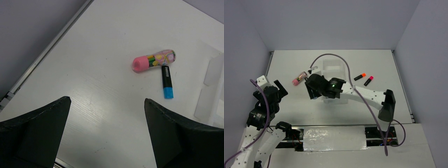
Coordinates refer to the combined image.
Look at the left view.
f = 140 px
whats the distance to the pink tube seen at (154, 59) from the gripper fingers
about 0.296 m

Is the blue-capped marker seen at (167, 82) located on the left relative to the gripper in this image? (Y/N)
N

